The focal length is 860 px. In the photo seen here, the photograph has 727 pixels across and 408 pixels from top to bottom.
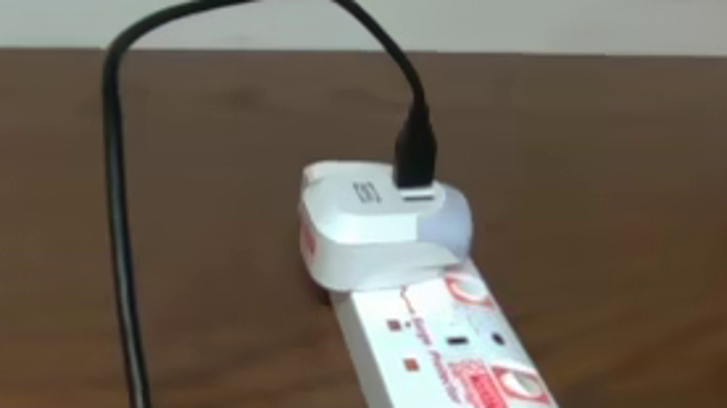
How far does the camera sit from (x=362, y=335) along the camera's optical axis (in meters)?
0.340

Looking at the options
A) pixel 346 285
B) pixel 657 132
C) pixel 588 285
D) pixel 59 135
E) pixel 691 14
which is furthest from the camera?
pixel 691 14

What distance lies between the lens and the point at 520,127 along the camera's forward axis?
0.567 m

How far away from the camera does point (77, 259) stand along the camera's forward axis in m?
0.386

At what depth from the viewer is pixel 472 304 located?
1.191ft

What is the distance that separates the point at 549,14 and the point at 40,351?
478 mm

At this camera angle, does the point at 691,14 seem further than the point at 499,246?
Yes

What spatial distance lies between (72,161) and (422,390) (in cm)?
24.7

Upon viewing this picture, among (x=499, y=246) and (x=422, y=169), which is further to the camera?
(x=499, y=246)

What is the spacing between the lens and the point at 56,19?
0.572 meters

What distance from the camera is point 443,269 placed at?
0.370 meters

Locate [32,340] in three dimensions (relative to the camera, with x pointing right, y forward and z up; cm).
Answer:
(-13.6, 33.9, -5.6)

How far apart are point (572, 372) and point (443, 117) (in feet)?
0.770

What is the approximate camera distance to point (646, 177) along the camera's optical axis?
0.531m

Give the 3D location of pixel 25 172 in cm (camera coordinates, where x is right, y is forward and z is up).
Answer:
(-18.3, 44.3, 1.7)

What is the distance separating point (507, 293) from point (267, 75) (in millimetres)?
254

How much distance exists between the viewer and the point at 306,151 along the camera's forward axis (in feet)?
1.638

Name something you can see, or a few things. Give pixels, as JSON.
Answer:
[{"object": "charger", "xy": [125, 325]}]
